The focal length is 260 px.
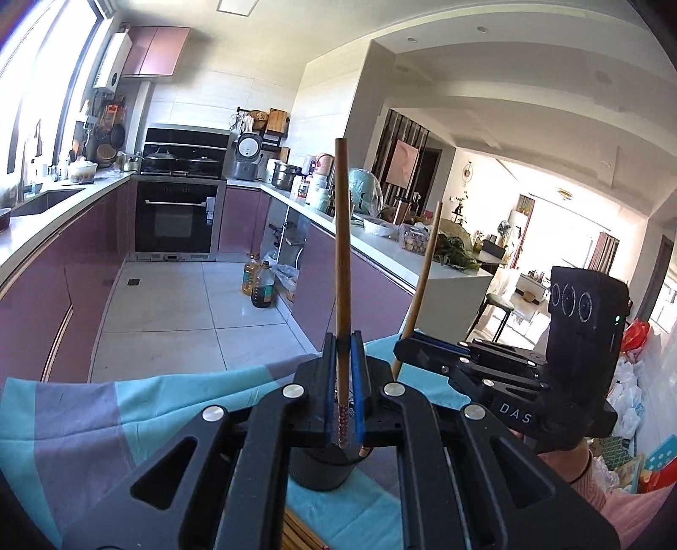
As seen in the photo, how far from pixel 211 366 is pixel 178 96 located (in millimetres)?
2446

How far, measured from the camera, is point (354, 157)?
5.867 ft

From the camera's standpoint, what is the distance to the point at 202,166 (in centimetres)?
190.8

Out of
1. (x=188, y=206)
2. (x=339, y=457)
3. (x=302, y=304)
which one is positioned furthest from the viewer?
(x=188, y=206)

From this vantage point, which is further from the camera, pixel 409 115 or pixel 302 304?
pixel 409 115

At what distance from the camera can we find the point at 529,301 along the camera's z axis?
3.872 meters

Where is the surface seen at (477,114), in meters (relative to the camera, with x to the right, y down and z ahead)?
(1.696, -1.975, 2.468)

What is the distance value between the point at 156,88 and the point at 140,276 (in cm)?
182.1

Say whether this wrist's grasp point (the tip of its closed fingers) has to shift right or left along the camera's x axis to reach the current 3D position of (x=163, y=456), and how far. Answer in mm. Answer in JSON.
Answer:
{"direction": "left", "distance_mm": 47}

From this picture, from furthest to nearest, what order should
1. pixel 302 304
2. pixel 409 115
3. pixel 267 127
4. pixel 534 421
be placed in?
pixel 409 115, pixel 267 127, pixel 302 304, pixel 534 421

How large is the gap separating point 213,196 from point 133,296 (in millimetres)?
1060

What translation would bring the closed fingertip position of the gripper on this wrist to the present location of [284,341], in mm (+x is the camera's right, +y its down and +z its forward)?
(-350, 386, 1427)

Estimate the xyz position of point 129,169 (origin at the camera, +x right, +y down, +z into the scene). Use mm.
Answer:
(-1856, -917, 1585)

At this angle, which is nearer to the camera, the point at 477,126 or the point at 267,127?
the point at 267,127

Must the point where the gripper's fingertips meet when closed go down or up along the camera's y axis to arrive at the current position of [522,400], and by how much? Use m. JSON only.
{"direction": "down", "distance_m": 0.038}

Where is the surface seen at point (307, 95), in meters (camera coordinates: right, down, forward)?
(-0.331, -1.783, 2.151)

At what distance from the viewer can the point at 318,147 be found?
76.96 inches

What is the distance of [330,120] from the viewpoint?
1.797m

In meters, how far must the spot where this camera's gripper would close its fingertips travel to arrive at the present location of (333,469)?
0.173

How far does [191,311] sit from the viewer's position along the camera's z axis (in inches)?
59.67

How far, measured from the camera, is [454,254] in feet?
3.484

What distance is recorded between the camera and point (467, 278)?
98.0cm

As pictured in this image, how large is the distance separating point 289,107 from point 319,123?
0.802 m

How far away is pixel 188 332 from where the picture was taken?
1336mm

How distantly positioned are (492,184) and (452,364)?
583.5 centimetres

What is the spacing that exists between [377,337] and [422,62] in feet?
7.845

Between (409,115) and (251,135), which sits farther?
(409,115)
